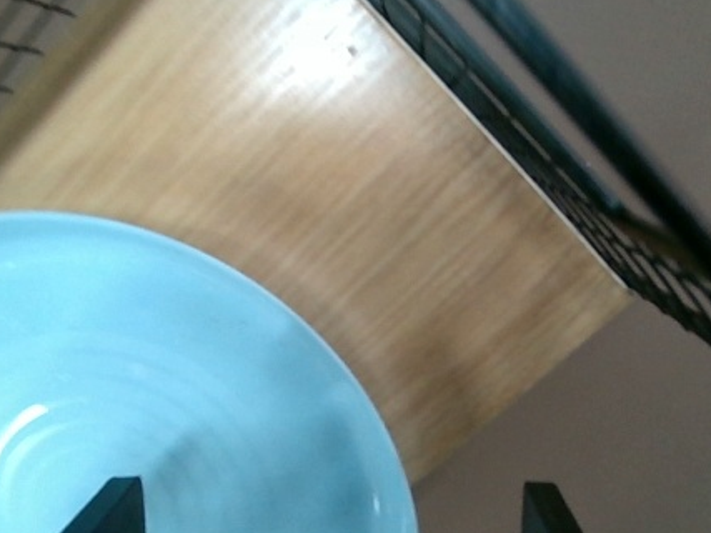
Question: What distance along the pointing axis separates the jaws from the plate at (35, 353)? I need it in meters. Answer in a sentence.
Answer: The plate at (35, 353) lies ahead of the gripper tips, along the gripper axis, by 0.015 meters.

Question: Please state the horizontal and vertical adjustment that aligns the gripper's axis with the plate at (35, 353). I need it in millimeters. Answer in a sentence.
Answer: The sideways and vertical offset from the gripper's axis to the plate at (35, 353) is 83 millimeters left and 34 millimeters up.

